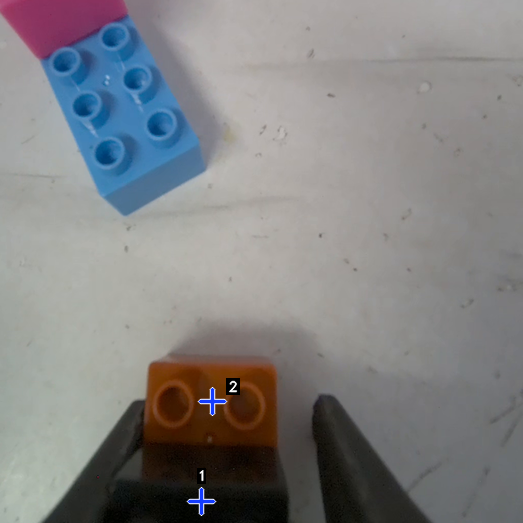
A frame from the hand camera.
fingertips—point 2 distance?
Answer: 0.8 inches
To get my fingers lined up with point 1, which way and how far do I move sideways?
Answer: Left by 0.2 inches
